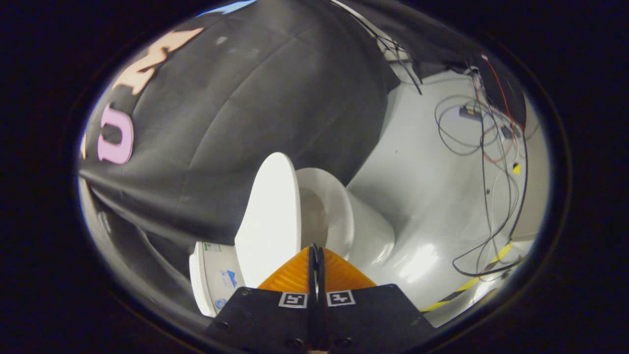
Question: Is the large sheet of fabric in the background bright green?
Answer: No, it's black

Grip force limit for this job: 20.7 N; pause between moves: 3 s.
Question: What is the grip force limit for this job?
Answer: 20.7 N

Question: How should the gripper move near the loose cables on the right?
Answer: Slowly, without snagging them

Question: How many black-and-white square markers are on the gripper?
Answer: There are two square markers on the gripper.

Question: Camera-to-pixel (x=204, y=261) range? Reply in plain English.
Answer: The distance from the camera to pixel (x=204, y=261) is 46.0 cm.

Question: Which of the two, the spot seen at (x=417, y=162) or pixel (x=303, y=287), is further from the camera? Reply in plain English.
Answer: As for the spot seen at (x=417, y=162) and pixel (x=303, y=287), the farther away is the spot seen at (x=417, y=162).

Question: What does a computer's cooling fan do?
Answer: It moves air to carry heat away from the computer's parts.

